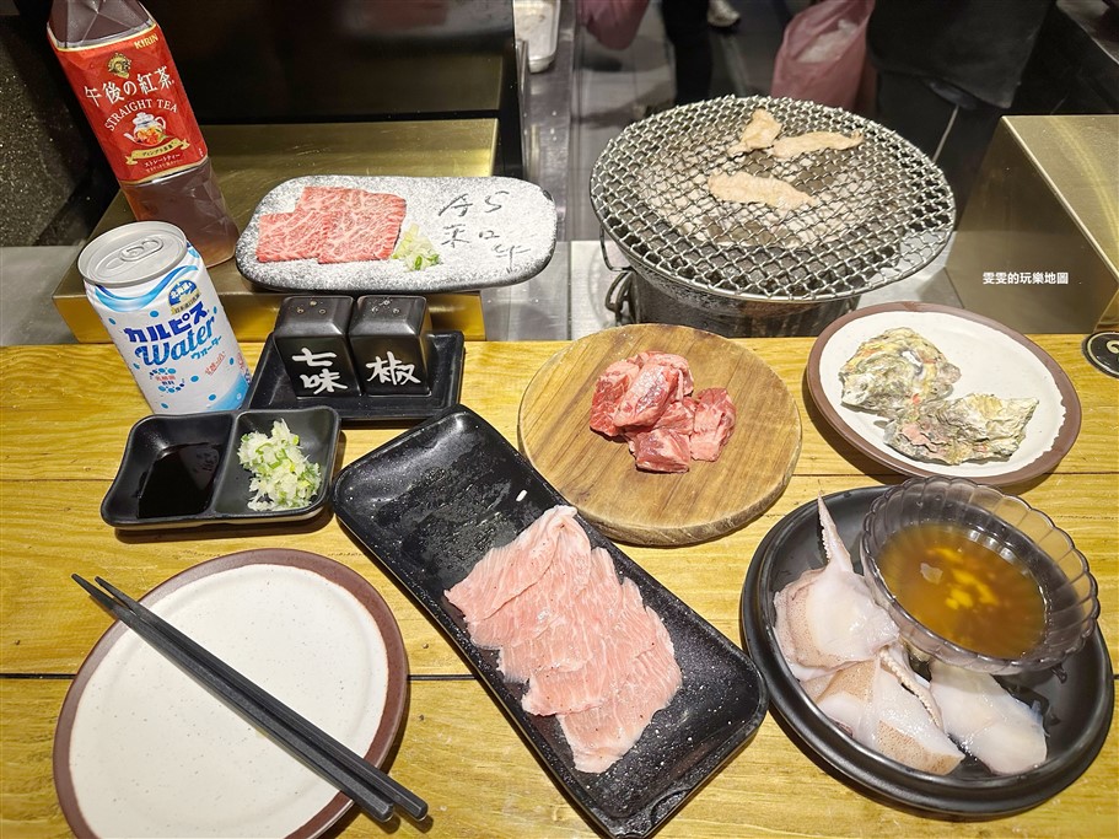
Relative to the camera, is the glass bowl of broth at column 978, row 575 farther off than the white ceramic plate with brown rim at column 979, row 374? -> no
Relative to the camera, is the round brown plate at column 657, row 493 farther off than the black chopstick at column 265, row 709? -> yes
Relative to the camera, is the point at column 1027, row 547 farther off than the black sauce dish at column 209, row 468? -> no
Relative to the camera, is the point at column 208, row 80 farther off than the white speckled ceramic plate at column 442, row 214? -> yes
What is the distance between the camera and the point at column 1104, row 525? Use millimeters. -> 520 mm
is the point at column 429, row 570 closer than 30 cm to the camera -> no
